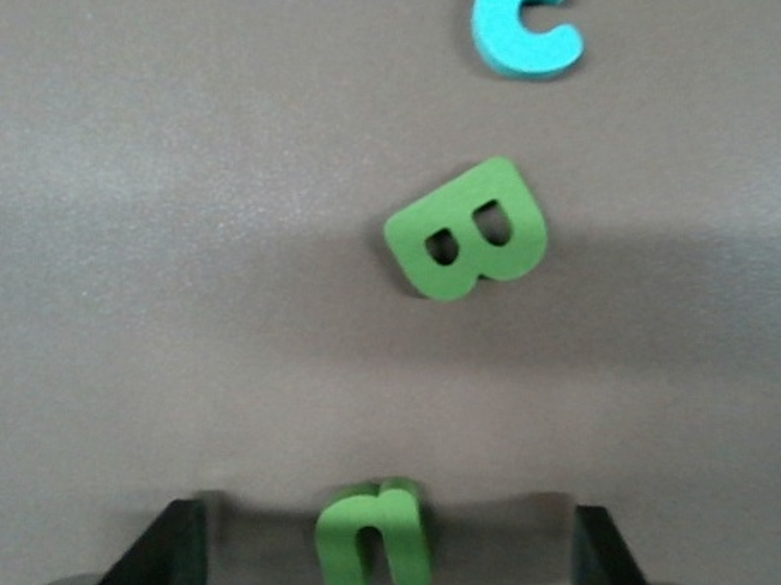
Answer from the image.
Which horizontal and vertical shift centers the end effector on the small green letter seen at <447, 211>?
1.4 centimetres to the right; 8.0 centimetres up
Camera distance of the small green letter seen at <447, 211>?
14.1 centimetres
